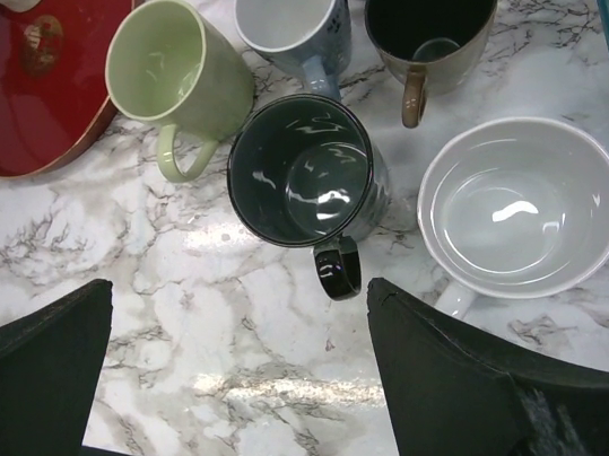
If a gripper meant to grasp the leftmost of the task mug @ (515, 210) or the green mug @ (176, 77) in the image slipped onto the other one, which did it end up grasping? the task mug
Going from the top of the image toward the bottom, which do you get to later: the task mug @ (515, 210) or the green mug @ (176, 77)? the task mug
Which way would a fan aimed from the task mug @ (515, 210) at the green mug @ (176, 77) push the air, right or left as seen by the camera? left
If the photo is revealed on screen with a downward wipe, which of the task mug @ (515, 210) or the green mug @ (176, 77) shows up first? the green mug
